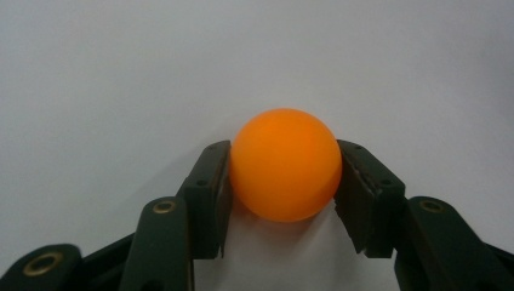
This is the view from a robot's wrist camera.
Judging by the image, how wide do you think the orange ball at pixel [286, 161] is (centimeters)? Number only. 3.2
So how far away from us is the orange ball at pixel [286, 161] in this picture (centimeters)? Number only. 6.8
